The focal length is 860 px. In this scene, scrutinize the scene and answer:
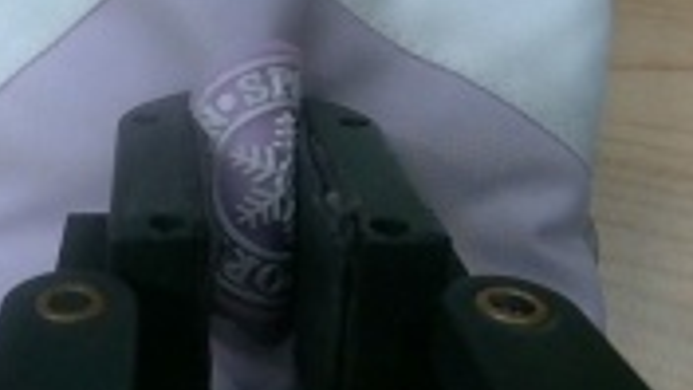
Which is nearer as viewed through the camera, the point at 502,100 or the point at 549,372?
the point at 549,372

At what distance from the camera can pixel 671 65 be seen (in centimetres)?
18.1

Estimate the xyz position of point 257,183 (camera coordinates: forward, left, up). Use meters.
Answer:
(0.083, 0.009, 0.001)

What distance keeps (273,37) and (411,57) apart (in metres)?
0.017

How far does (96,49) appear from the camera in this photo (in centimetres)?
9.0

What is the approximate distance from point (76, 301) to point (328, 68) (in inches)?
1.61

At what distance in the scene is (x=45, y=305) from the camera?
0.064m

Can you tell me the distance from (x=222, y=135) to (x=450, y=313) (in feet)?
0.091

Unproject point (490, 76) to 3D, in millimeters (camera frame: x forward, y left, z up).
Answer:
(95, -15, 13)

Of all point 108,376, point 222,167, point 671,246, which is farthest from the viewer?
point 671,246

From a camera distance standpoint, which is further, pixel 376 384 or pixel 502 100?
pixel 502 100

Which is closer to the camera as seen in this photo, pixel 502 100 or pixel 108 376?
pixel 108 376

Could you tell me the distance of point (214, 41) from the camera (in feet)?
0.278

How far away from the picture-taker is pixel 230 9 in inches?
3.32

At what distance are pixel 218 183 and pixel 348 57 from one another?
0.070 feet

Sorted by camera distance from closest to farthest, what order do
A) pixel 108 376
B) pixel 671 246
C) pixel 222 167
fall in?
pixel 108 376
pixel 222 167
pixel 671 246

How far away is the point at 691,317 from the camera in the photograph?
0.159 metres

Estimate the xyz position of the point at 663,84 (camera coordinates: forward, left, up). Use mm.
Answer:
(179, -59, 22)

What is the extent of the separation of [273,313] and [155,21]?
0.032 metres

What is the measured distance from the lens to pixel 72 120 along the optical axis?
0.092 m

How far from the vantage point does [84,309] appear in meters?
0.064

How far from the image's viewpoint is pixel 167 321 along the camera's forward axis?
70 mm

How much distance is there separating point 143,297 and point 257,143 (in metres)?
0.021
